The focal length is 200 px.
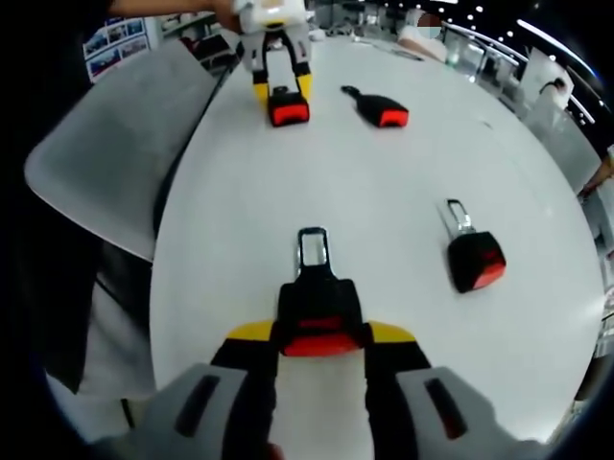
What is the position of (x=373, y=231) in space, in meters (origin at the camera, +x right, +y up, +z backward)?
(0.050, 0.003, -0.163)

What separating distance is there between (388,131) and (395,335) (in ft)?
0.810

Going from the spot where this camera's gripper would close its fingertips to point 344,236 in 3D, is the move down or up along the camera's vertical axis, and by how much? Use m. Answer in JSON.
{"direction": "up", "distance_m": 0.061}

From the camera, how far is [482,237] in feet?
0.416

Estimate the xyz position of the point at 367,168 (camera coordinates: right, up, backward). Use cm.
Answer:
(5.6, 7.0, -19.8)

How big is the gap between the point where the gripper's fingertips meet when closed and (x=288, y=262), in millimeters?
54

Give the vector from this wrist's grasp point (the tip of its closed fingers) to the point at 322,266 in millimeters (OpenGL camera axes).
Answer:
(2, 39, -17)

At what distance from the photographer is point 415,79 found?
15.62 inches

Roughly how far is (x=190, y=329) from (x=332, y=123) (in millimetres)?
277

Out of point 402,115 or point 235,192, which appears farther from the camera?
point 402,115

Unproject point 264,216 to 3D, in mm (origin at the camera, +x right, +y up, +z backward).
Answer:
(-42, 16, -171)

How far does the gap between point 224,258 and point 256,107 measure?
0.828ft

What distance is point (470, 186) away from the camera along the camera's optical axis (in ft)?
0.634

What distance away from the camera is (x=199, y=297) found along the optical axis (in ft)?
0.449

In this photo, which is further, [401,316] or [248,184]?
[248,184]

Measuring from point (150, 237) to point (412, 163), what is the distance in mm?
301

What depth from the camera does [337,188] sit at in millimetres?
185

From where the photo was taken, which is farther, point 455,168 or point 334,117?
point 334,117

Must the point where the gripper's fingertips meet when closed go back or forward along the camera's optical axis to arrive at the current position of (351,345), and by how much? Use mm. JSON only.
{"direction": "back", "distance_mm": 22}

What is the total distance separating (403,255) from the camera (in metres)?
0.153

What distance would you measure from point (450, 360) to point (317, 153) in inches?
9.29

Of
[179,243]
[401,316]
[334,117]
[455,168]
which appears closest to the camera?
[401,316]

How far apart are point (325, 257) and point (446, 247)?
0.111 m

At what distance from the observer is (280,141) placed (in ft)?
0.724

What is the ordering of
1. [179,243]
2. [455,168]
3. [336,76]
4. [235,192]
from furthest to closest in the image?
1. [336,76]
2. [455,168]
3. [235,192]
4. [179,243]

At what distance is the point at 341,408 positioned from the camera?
100mm

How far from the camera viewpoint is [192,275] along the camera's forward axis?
14.5 centimetres
